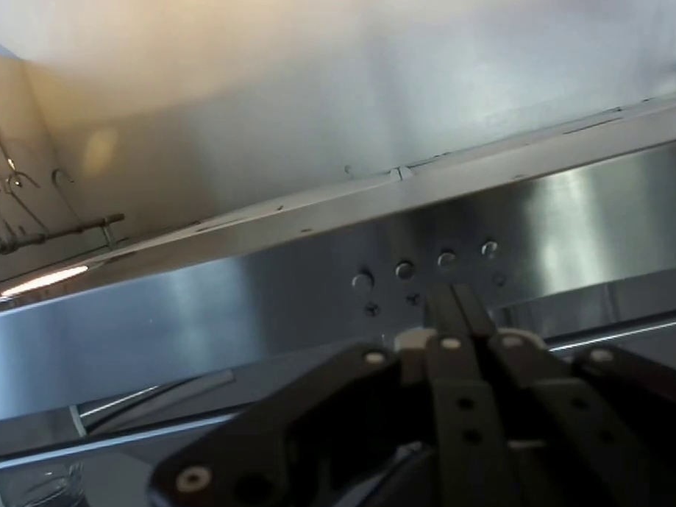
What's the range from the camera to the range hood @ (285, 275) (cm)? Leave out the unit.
22.4
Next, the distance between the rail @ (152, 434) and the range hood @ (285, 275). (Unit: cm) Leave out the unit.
11.3
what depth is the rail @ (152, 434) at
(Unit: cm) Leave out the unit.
26.5
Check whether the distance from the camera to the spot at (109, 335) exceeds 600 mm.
Nope.
